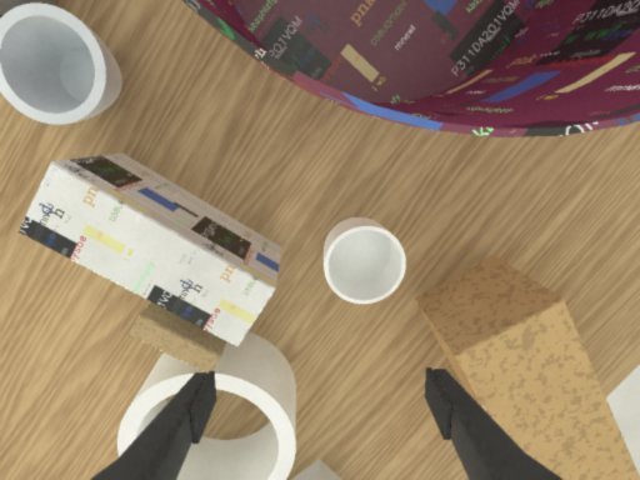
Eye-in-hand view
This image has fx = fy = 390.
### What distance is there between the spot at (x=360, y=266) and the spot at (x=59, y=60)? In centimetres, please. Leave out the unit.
18.8

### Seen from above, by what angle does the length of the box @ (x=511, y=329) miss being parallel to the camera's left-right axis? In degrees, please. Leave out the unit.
60

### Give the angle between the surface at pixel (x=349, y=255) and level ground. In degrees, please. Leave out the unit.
0

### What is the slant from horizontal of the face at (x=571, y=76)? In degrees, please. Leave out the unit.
84

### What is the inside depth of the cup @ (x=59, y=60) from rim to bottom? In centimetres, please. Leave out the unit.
3.1

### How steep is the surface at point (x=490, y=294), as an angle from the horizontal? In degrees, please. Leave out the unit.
90

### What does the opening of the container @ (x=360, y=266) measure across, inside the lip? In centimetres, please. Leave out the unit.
4.0

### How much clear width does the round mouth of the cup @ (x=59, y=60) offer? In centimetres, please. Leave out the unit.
3.8

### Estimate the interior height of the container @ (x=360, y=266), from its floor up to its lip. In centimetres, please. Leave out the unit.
2.3

